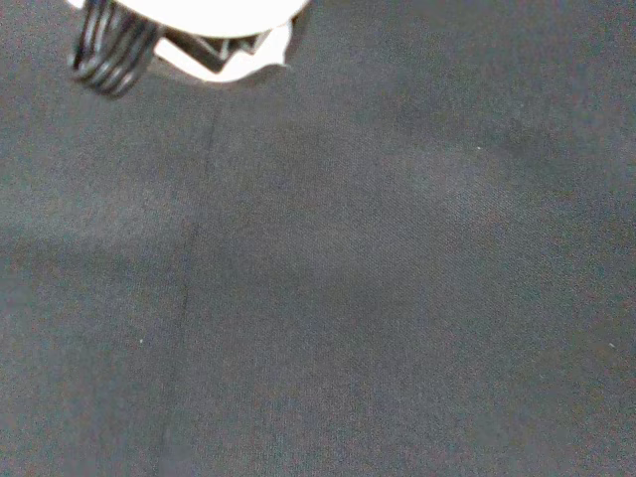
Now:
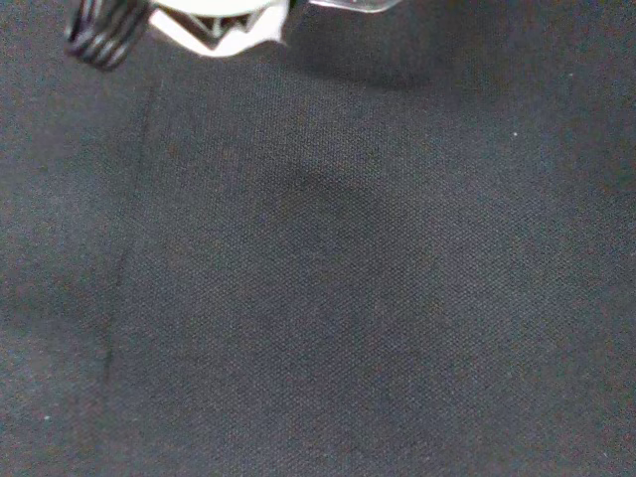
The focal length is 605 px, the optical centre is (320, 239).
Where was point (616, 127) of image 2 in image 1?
[562, 143]
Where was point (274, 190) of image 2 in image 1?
[303, 186]
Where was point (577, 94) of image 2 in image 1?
[533, 118]
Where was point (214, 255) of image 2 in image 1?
[259, 232]
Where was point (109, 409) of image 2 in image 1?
[185, 337]
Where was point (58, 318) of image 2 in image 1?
[148, 274]
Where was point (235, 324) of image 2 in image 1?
[274, 281]
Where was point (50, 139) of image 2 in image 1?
[140, 148]
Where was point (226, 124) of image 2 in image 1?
[268, 138]
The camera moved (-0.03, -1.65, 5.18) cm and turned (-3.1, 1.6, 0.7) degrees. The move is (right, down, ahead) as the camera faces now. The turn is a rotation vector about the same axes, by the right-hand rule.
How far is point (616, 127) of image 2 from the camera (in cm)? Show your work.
In image 1: (562, 143)
Lens distortion: small
Corrected for the turn = (562, 143) rotated by (3.1, -1.6, -0.7) degrees = (544, 107)
Shift in x = 544 - 616 = -72 px
Pixels from centre = 544 - 320 = 224 px
Depth = (focal length · move right - pixels from centre · move ahead) / shift = (605 · (-0.03) - 224 · 5.18) / (-72) = (-18.15 - 1160.32) / (-72) = -1178.47 / (-72) = 16.4 cm
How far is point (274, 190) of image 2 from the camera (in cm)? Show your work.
In image 1: (303, 186)
Lens distortion: small
Corrected for the turn = (303, 186) rotated by (3.1, -1.6, -0.7) degrees = (285, 153)
Shift in y = 153 - 190 = -37 px
Pixels from centre = 153 - 239 = -86 px
Depth = (focal length · move down - pixels from centre · move ahead) / shift = (605 · (-1.65) - (-86) · 5.18) / (-37) = (-998.25 - (-445.48)) / (-37) = -552.77 / (-37) = 14.9 cm
